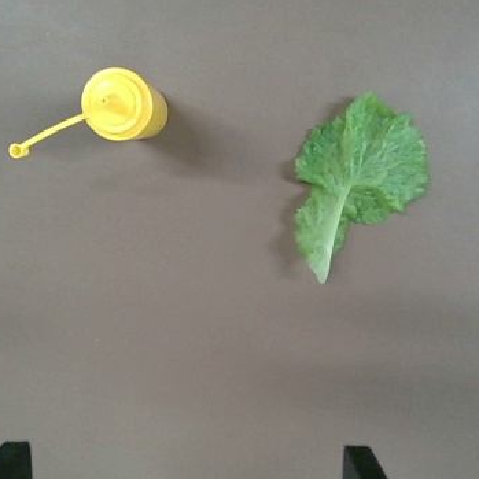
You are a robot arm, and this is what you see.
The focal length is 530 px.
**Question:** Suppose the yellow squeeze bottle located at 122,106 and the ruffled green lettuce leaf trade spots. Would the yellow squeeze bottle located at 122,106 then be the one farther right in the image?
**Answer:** Yes.

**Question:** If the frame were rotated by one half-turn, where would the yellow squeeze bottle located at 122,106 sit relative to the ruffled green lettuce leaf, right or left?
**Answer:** Right.

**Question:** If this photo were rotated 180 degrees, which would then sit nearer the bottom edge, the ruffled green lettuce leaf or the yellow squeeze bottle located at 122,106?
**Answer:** The yellow squeeze bottle.

